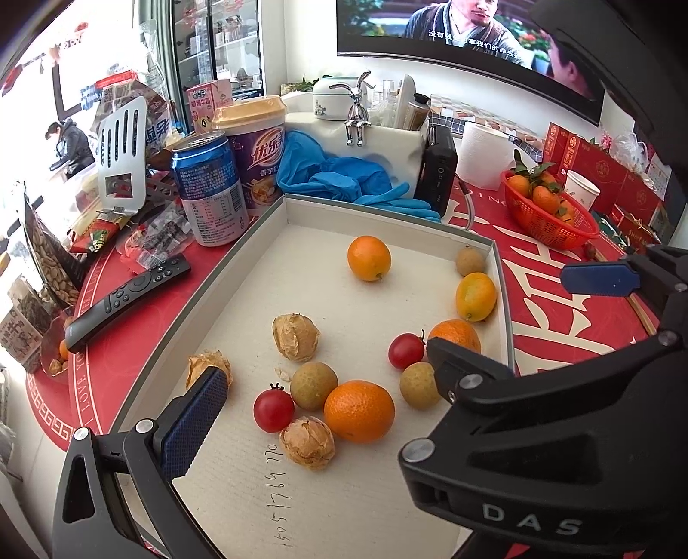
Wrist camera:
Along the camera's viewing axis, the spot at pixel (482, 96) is 117.4 centimetres out.
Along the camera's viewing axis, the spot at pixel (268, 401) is 12.9 centimetres out.
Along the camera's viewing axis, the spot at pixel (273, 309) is 19.6 centimetres out.
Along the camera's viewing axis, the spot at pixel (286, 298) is 20.3 centimetres out.
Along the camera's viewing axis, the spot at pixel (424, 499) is 4.8 centimetres out.
